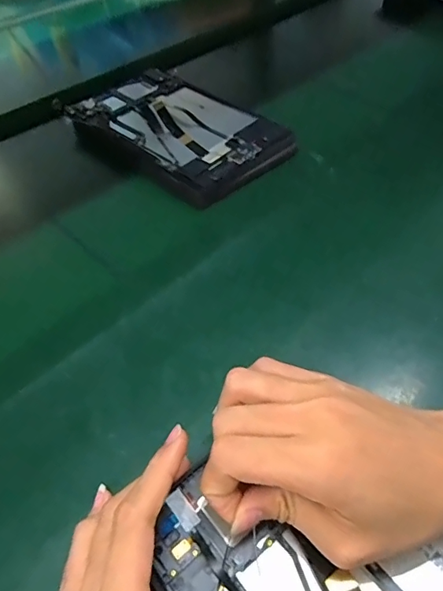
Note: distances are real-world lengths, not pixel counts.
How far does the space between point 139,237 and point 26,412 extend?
0.653 ft

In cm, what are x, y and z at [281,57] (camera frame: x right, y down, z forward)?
(13.7, -54.1, 102.8)

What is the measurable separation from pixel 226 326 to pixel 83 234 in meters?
0.183

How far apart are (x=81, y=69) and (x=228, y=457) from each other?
125.3 cm

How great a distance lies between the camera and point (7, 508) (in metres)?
0.289

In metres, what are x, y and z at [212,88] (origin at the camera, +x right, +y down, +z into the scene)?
(-0.023, -0.529, 1.158)

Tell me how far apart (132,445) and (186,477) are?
2.16 inches

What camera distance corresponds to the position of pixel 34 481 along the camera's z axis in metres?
0.297

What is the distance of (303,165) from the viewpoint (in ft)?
1.649

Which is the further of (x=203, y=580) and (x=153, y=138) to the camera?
(x=153, y=138)

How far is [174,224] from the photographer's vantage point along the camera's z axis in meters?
0.465

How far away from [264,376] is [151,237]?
244 mm

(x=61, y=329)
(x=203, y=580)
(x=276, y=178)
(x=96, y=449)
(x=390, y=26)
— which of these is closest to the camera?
(x=203, y=580)

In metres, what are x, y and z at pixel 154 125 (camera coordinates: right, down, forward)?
(-0.080, -0.202, 0.538)

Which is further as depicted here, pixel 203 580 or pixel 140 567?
pixel 203 580

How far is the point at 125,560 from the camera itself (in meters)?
0.204

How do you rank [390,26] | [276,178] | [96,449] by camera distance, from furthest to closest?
[390,26] → [276,178] → [96,449]

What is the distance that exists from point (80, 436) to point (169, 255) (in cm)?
18.7

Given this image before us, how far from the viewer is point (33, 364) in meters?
0.352

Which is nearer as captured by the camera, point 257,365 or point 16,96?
point 257,365

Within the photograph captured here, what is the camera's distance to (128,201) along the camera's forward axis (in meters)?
0.484

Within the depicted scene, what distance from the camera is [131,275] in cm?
41.9

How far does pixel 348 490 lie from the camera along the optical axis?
0.694 ft
